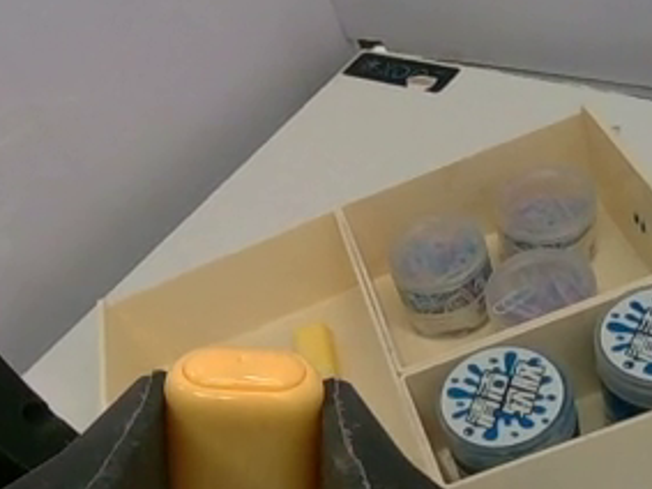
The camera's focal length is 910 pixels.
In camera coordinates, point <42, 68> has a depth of 665 mm.
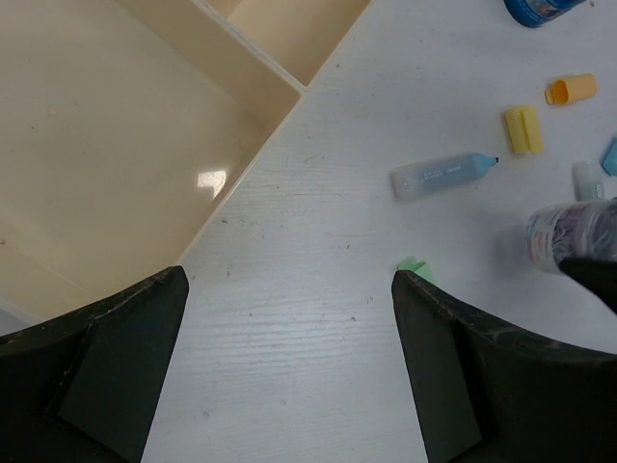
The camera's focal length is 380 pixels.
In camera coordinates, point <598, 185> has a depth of 357 mm.
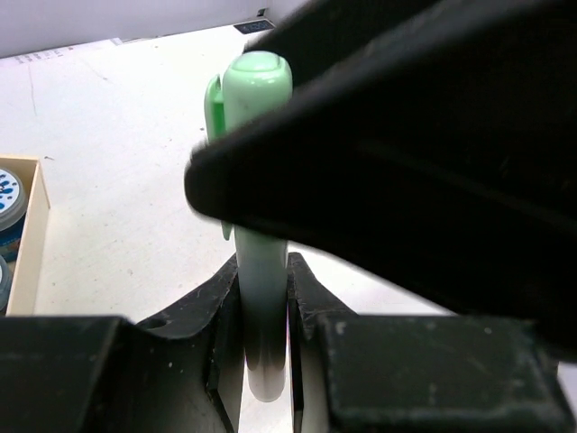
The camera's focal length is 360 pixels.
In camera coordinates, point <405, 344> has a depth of 32 mm.
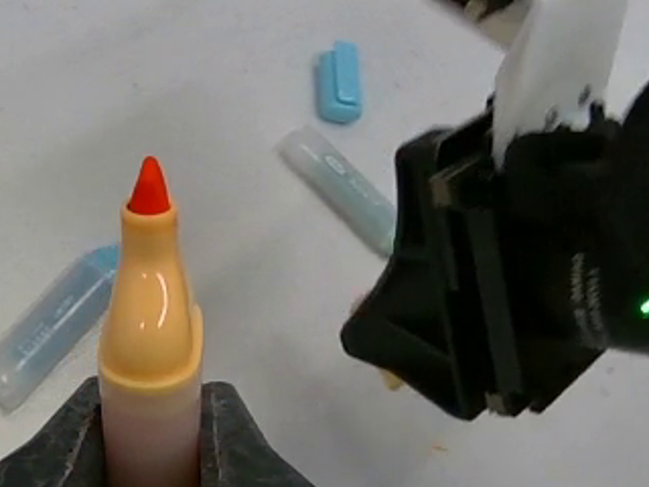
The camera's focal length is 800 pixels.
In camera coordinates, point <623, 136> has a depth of 174 mm.
